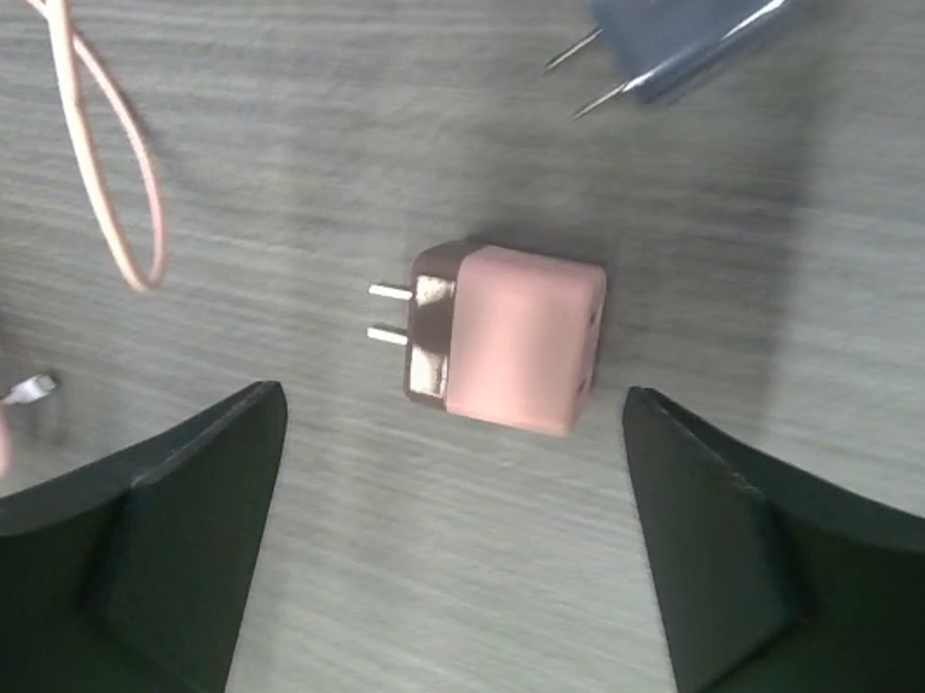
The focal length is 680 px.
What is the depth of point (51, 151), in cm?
24.6
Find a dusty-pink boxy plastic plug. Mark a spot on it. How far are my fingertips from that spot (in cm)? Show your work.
Where the fingertips would meet: at (450, 400), depth ≈ 14.9 cm
Dusty-pink boxy plastic plug: at (501, 336), depth ≈ 16.0 cm
Ahead = object depth − fingertip depth = 16.0 − 14.9 = 1.1 cm
Right of the fingertips ≈ 1.2 cm
Down from the fingertips ≈ -1.4 cm
Straight-line distance = √(ahead² + right² + down²) = √(1.1² + 1.2² + (-1.4)²) = 2.1 cm
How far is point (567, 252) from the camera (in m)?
0.177
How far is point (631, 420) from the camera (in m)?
0.141
